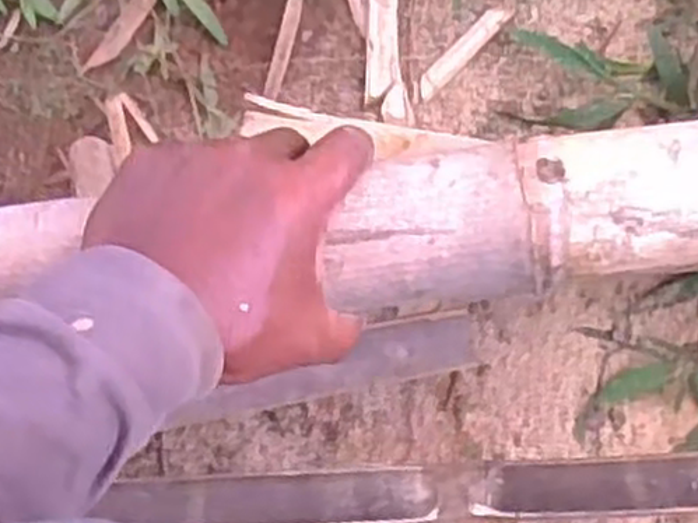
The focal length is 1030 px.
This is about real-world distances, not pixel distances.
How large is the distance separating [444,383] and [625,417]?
0.11 meters

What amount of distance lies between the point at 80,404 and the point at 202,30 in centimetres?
39.3

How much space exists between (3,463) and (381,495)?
0.683 feet

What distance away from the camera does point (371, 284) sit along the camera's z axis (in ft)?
1.46

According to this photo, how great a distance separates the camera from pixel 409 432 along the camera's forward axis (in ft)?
1.96

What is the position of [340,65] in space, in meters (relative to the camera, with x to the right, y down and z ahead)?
(-0.005, -0.129, 0.680)

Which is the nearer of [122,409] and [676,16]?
[122,409]

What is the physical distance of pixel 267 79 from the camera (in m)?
0.68

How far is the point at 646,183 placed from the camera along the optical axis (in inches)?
16.97

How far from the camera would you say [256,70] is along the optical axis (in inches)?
26.63

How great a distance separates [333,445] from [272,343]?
0.662ft

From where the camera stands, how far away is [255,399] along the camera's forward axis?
598 millimetres

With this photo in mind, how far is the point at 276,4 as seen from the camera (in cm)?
68.9

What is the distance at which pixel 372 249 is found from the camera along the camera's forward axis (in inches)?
17.18

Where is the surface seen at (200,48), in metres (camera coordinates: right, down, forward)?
(-0.095, -0.138, 0.674)

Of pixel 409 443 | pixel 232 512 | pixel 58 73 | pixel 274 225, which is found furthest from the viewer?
pixel 58 73

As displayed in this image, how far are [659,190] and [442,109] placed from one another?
25.6 centimetres

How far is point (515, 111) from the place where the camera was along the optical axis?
65.9 cm

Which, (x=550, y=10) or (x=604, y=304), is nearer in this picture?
(x=604, y=304)

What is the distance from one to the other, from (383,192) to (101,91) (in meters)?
0.29

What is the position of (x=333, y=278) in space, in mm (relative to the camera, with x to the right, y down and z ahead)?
(-6, 7, 440)

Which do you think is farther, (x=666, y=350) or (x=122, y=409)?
(x=666, y=350)

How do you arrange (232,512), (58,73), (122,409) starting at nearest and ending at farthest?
(122,409) → (232,512) → (58,73)
